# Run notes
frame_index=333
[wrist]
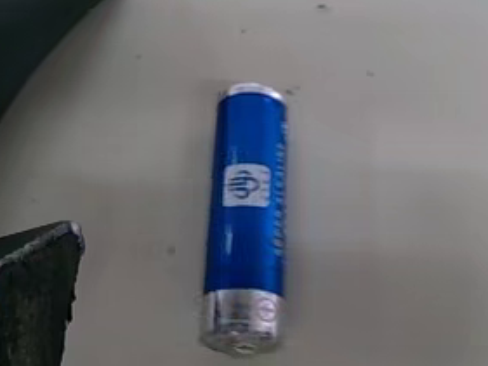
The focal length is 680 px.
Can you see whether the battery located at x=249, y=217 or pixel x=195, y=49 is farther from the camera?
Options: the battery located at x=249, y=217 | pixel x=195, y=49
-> pixel x=195, y=49
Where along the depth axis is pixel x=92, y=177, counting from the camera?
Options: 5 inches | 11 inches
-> 5 inches
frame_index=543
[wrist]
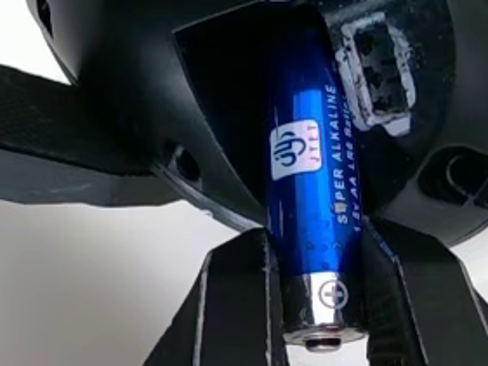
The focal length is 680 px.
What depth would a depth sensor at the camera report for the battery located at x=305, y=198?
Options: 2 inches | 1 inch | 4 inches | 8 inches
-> 4 inches
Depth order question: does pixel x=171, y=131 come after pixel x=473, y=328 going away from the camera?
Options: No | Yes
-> Yes
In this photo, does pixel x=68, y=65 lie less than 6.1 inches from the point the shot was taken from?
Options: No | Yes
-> Yes
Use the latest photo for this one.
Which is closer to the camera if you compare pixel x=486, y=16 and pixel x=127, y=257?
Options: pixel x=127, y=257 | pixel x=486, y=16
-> pixel x=486, y=16
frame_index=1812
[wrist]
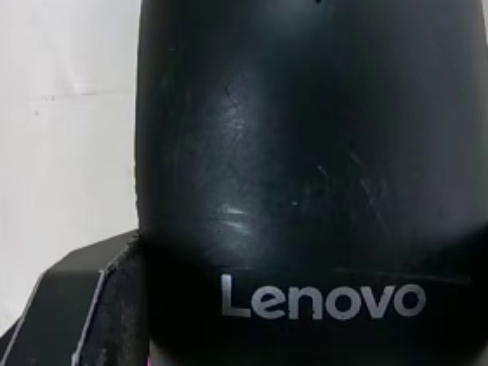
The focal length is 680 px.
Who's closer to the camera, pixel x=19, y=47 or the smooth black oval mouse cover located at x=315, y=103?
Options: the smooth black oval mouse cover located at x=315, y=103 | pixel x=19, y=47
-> the smooth black oval mouse cover located at x=315, y=103
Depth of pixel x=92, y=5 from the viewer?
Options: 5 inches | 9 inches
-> 5 inches
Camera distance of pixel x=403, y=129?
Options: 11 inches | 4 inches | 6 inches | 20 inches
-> 4 inches
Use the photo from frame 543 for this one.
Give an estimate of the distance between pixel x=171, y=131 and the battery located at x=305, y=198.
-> 1 inch
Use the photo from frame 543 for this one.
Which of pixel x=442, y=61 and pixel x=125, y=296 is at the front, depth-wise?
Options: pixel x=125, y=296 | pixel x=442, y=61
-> pixel x=442, y=61
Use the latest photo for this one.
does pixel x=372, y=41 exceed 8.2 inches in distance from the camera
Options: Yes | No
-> No
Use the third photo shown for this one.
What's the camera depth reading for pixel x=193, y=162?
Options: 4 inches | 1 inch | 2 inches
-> 4 inches
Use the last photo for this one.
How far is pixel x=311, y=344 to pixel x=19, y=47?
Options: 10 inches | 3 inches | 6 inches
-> 3 inches
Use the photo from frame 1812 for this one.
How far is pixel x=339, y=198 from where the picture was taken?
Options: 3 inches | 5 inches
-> 3 inches
